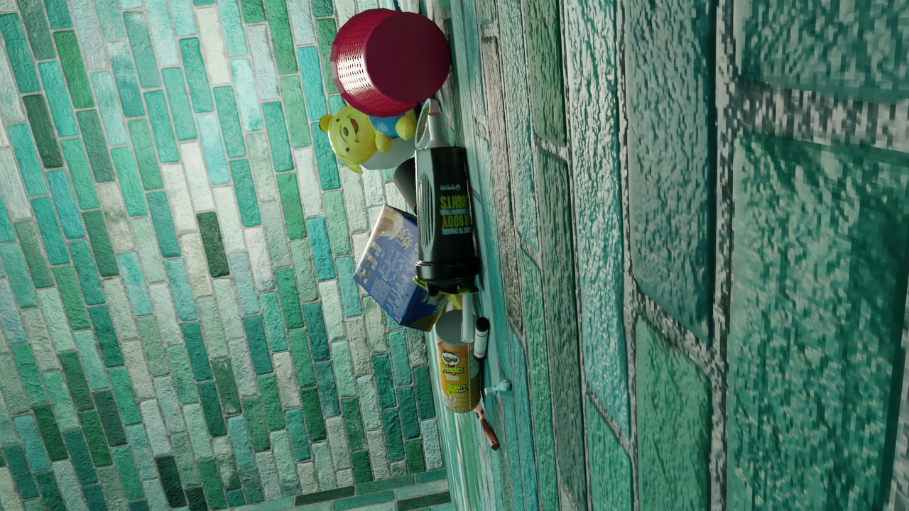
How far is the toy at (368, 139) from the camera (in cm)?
134.8
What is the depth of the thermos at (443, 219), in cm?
98.0
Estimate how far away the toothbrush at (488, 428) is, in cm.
116.7
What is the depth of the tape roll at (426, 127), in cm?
121.3
